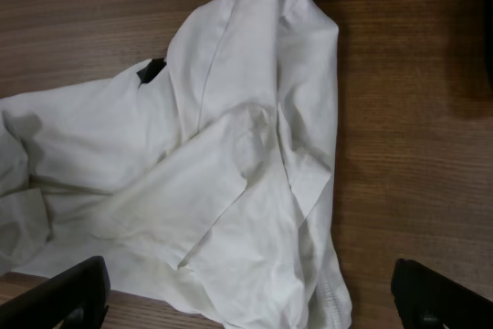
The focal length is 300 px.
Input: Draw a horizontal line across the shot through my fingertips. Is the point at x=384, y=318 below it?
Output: yes
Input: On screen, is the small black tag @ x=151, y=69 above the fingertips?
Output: yes
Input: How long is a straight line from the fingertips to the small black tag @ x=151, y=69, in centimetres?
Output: 20.0 centimeters
